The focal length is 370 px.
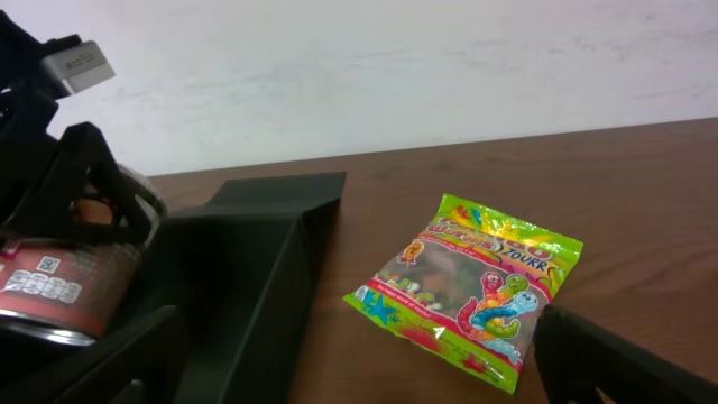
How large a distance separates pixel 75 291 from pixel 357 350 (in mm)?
190

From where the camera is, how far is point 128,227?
220mm

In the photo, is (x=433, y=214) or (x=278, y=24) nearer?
(x=433, y=214)

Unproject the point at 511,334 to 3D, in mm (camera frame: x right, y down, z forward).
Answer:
(108, 94, 252)

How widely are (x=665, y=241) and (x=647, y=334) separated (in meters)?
0.13

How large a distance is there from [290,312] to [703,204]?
1.439ft

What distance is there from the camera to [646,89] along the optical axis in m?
0.54

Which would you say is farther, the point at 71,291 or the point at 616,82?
the point at 616,82

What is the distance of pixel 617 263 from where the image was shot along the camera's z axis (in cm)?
32.6

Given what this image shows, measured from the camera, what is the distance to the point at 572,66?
1.752 feet

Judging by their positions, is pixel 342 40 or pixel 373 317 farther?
pixel 342 40

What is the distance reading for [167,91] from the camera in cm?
58.3

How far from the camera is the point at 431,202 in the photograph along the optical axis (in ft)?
1.50

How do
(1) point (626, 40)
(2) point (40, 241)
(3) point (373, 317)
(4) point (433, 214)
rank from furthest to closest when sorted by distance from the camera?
1. (1) point (626, 40)
2. (4) point (433, 214)
3. (3) point (373, 317)
4. (2) point (40, 241)

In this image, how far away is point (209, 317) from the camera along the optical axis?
0.33 metres

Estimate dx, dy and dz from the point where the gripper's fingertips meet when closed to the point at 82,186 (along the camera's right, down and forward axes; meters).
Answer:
(-0.140, -0.042, 0.090)

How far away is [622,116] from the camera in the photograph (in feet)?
1.85

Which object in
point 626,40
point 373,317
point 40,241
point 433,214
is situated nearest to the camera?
point 40,241

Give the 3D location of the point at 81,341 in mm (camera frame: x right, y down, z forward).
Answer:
(-144, 74, 189)

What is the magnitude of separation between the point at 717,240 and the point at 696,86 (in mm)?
340

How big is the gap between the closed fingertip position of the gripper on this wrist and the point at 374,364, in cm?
19.8

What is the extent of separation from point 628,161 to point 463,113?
0.23m

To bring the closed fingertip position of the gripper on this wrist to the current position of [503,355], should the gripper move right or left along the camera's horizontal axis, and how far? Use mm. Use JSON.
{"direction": "right", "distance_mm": 99}

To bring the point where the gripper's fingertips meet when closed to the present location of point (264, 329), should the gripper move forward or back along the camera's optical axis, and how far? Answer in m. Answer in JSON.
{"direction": "forward", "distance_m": 0.140}

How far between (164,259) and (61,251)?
17.8 cm

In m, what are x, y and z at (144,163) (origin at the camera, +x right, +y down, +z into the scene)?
(-0.380, -0.066, 0.650)

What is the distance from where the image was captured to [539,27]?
20.14 inches
